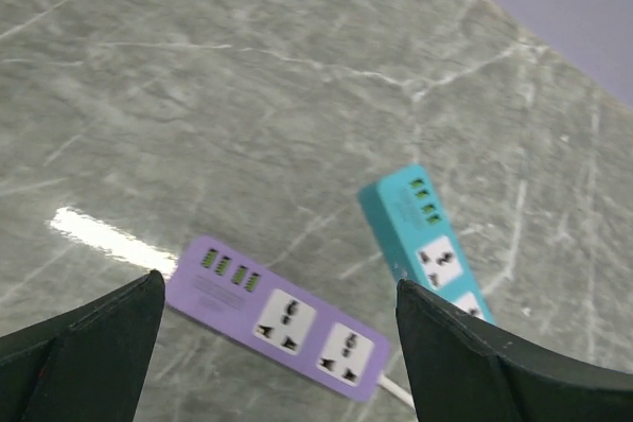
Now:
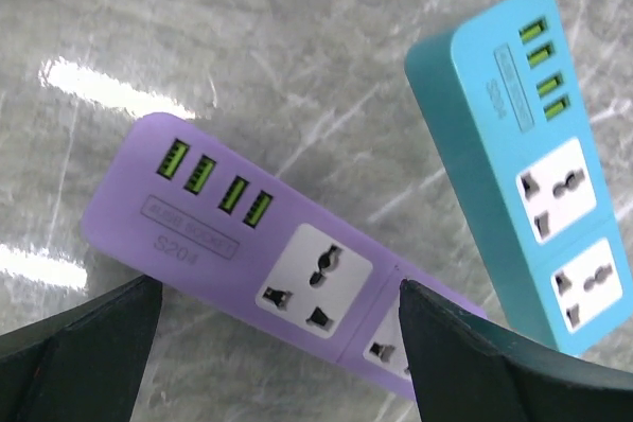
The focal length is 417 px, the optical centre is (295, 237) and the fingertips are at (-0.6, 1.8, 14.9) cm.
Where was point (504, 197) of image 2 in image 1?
[411, 262]
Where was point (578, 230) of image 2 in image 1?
[455, 285]
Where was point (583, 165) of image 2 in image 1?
[451, 250]
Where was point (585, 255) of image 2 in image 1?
[461, 300]
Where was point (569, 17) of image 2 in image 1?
[440, 181]
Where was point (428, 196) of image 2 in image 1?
[373, 267]
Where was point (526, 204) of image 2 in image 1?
[423, 266]
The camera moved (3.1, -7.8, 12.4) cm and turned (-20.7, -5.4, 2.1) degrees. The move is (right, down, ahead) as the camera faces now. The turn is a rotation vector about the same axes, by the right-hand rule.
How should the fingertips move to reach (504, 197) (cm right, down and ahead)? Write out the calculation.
In image 1: (411, 262)
Lens distortion: small
With the camera's turn undone = (411, 262) rotated by (20.7, 5.4, -2.1) degrees = (460, 100)
Parallax in y = 100 - 197 = -97 px
Pixels from centre = 100 - 237 = -137 px
Depth = (focal length * move down - pixels from centre * move ahead) / parallax = (417 * (-7.8) - (-137) * 12.4) / (-97) = (-3252.6 - (-1698.8)) / (-97) = -1553.8 / (-97) = 16.0 cm
Right of the camera = (x - centre x) * depth / focal length = (504 - 295) * 16.0 / 417 = 8.0 cm
Down from the camera = (y - centre y) * depth / focal length = (197 - 237) * 16.0 / 417 = -1.5 cm
From the fingertips = (right, down, depth) - fingertips = (8.0, -1.5, 16.0) - (-0.6, 1.8, 14.9) = (8.6, -3.3, 1.1) cm
If I closed now, would that point be between the fingertips? no
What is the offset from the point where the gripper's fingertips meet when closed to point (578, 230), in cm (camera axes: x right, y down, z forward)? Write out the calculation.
In image 1: (455, 285)
Lens distortion: small
With the camera's turn undone = (455, 285) rotated by (20.7, 5.4, -2.1) degrees = (506, 123)
Parallax in y = 123 - 230 = -107 px
Pixels from centre = 123 - 237 = -114 px
Depth = (focal length * move down - pixels from centre * move ahead) / parallax = (417 * (-7.8) - (-114) * 12.4) / (-107) = (-3252.6 - (-1413.6)) / (-107) = -1839 / (-107) = 17.2 cm
Right of the camera = (x - centre x) * depth / focal length = (578 - 295) * 17.2 / 417 = 11.7 cm
Down from the camera = (y - centre y) * depth / focal length = (230 - 237) * 17.2 / 417 = -0.3 cm
From the fingertips = (right, down, depth) - fingertips = (11.7, -0.3, 17.2) - (-0.6, 1.8, 14.9) = (12.3, -2.1, 2.3) cm
If I closed now, would that point be between the fingertips? no
